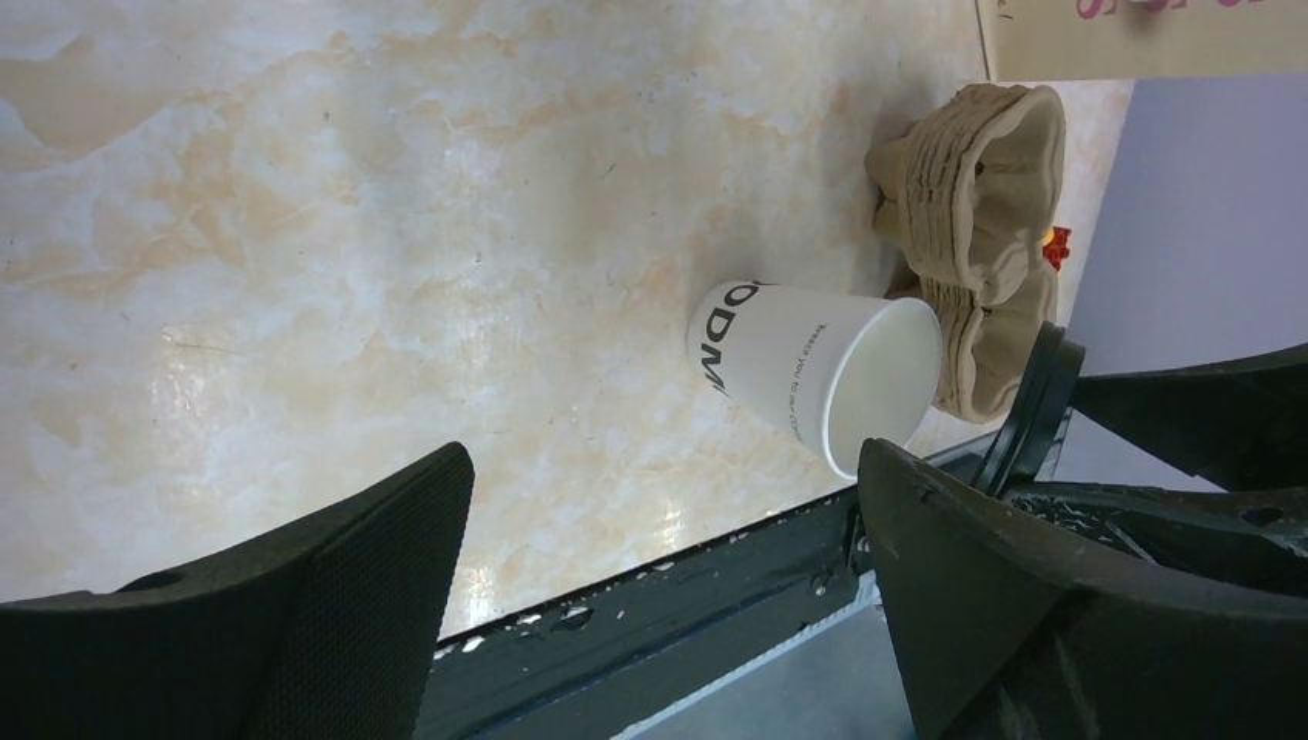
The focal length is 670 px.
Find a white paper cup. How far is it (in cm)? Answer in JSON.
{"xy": [824, 358], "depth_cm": 29.5}
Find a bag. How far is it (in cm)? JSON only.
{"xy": [1055, 39], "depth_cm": 42.7}
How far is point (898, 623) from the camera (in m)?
0.124
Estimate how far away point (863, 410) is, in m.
0.310
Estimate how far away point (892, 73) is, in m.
0.412
